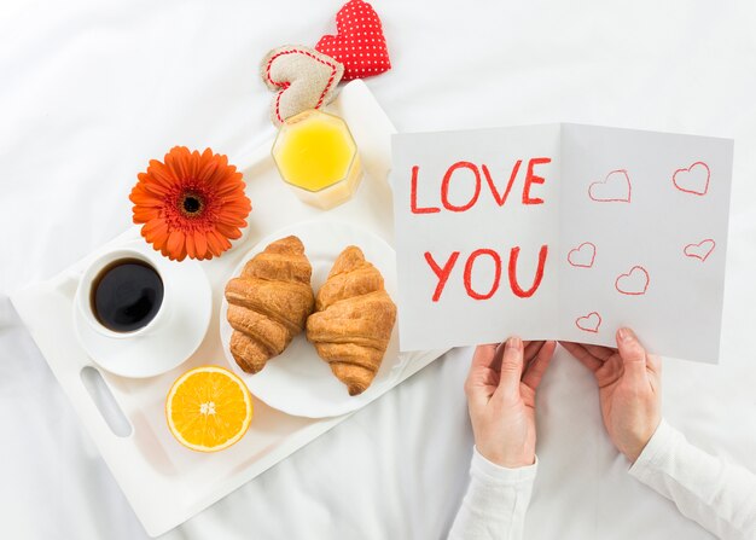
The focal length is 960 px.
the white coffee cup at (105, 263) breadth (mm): 84
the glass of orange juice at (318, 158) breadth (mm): 74
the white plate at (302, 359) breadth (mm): 175
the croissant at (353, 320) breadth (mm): 76
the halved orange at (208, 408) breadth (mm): 74
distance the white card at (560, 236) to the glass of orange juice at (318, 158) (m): 0.25
